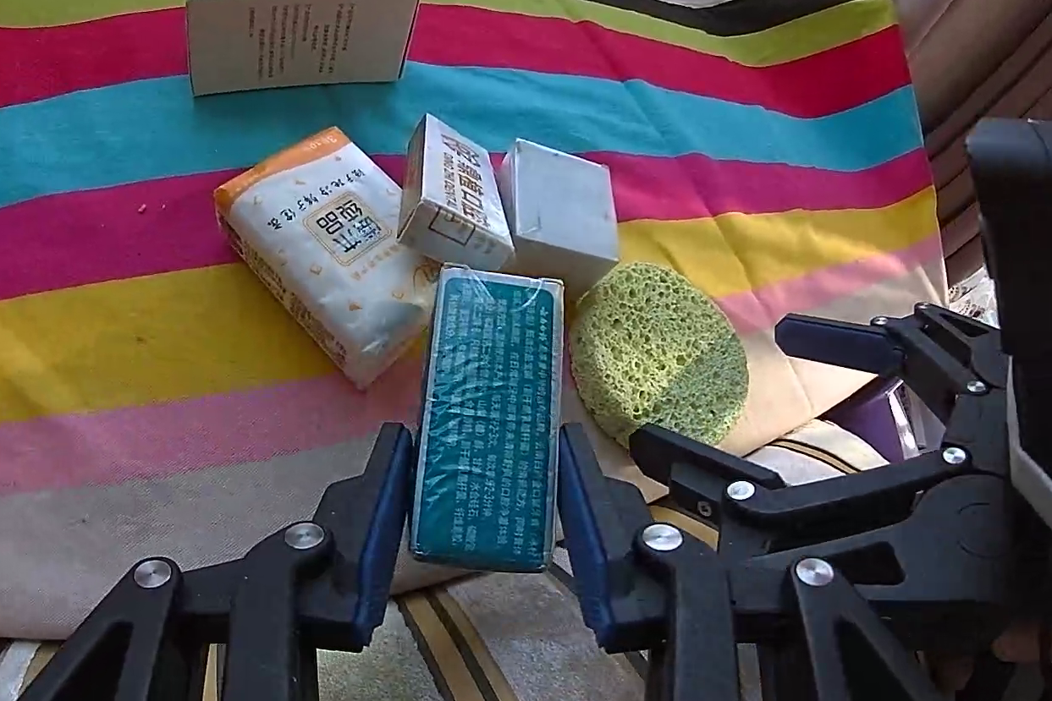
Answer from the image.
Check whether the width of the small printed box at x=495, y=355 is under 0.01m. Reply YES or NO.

NO

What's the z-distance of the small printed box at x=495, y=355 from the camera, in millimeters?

The depth is 117mm.

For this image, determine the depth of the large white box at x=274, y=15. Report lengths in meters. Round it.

Looks like 0.17m.

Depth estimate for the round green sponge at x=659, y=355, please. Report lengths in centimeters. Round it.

Roughly 18cm.

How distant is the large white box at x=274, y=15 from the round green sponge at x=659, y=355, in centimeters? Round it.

About 20cm apart.

